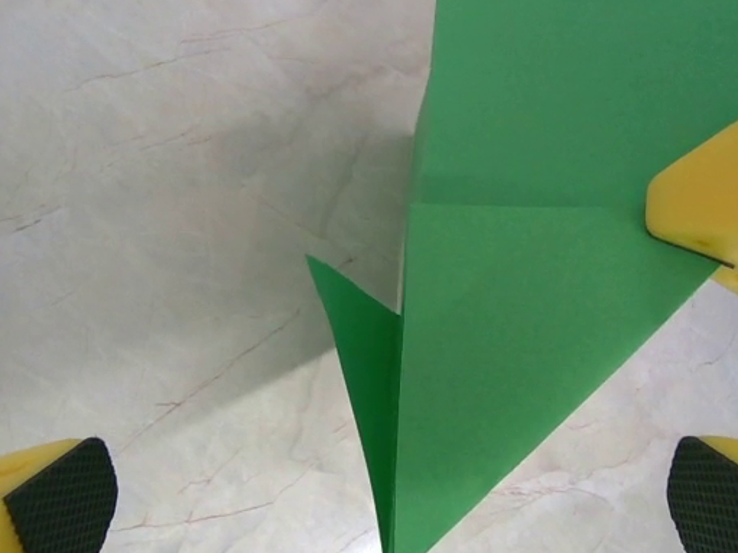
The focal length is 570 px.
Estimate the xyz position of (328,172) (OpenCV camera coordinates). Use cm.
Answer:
(-1.9, -4.9, 26.6)

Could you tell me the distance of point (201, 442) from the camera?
209mm

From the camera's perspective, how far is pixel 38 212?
7.80 inches

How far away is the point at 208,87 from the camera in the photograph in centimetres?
24.3

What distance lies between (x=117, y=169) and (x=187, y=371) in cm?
8.1

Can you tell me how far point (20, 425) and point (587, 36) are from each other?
0.719 feet

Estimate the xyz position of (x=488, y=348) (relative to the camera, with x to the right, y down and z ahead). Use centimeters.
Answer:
(3.0, 1.8, 13.9)

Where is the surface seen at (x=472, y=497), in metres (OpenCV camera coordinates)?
(0.024, 0.052, 0.134)

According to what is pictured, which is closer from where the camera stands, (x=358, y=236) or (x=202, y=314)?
(x=202, y=314)

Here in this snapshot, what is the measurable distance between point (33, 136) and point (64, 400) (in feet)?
0.31

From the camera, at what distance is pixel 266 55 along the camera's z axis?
0.26 m

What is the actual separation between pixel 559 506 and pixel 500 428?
189mm

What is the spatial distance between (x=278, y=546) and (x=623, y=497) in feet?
0.68

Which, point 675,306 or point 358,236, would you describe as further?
point 358,236

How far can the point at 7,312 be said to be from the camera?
0.613 feet

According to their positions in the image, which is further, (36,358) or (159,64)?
(159,64)

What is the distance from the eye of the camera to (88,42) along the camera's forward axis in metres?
0.22

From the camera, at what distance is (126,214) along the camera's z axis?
21.4cm

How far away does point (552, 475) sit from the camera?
0.29 meters

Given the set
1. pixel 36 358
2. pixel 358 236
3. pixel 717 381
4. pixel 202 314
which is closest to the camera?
pixel 36 358

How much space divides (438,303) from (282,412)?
0.11m

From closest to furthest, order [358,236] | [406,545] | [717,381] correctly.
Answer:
[406,545], [358,236], [717,381]

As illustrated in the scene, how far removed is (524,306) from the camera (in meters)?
0.14
